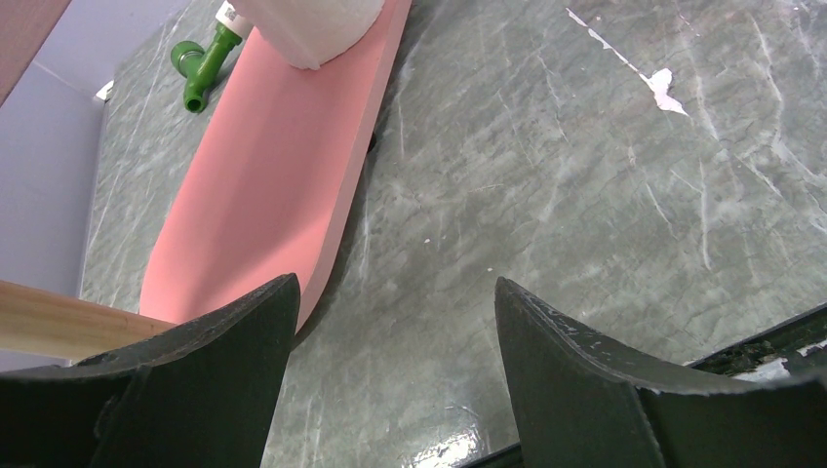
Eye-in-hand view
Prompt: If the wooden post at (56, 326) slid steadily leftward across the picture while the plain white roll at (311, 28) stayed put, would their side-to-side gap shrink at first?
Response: No

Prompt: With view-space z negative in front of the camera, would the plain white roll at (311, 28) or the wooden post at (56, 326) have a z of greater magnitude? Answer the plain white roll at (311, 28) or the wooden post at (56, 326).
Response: The plain white roll

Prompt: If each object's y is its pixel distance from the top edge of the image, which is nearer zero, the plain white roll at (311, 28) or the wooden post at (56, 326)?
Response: The plain white roll

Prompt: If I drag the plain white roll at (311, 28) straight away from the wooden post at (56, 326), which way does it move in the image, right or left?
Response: Right

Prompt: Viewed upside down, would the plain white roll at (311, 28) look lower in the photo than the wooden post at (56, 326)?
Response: Yes

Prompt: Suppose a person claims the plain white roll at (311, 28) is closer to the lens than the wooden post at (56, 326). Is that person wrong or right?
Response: Wrong

